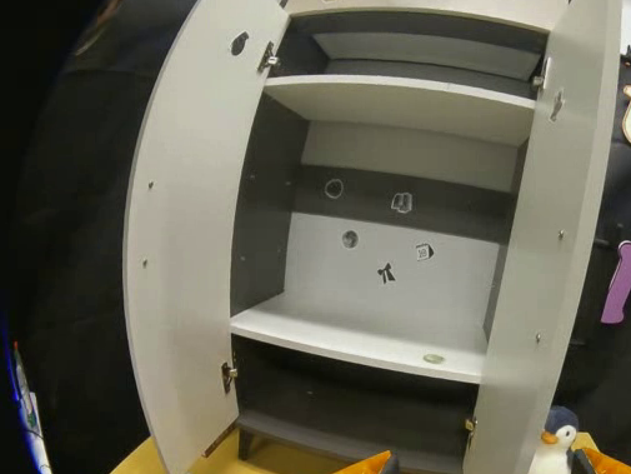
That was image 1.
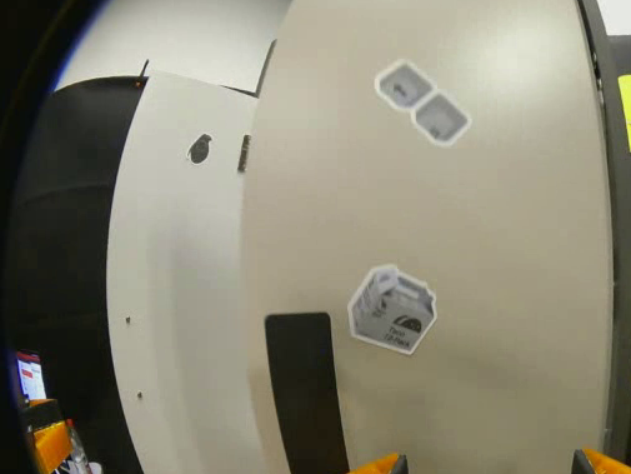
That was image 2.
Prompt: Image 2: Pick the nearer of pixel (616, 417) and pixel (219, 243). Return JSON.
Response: {"value": "pixel (616, 417)"}

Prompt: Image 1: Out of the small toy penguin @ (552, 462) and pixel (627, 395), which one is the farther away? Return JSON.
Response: {"value": "pixel (627, 395)"}

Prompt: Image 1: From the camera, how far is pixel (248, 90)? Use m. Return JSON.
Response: {"value_m": 0.723}

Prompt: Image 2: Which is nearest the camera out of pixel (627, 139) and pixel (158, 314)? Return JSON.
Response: {"value": "pixel (627, 139)"}

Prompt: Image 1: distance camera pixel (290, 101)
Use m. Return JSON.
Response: {"value_m": 0.811}

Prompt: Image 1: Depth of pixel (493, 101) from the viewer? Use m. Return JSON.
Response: {"value_m": 0.542}

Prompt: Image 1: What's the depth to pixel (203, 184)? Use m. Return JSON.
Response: {"value_m": 0.677}

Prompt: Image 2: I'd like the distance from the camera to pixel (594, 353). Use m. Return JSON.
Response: {"value_m": 0.225}

